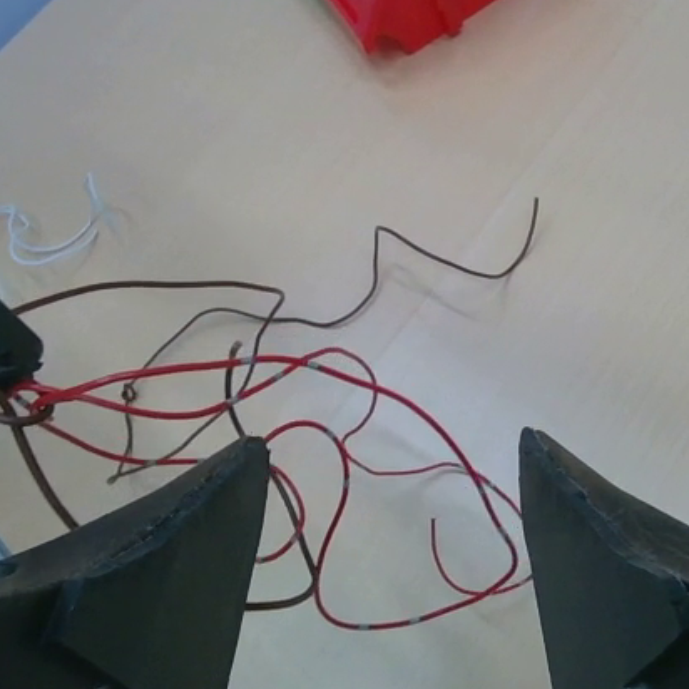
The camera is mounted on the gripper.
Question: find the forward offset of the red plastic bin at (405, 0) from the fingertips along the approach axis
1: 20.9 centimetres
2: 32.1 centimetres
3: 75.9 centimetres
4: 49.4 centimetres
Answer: 2

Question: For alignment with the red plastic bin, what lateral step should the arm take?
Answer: 0.2 centimetres to the right

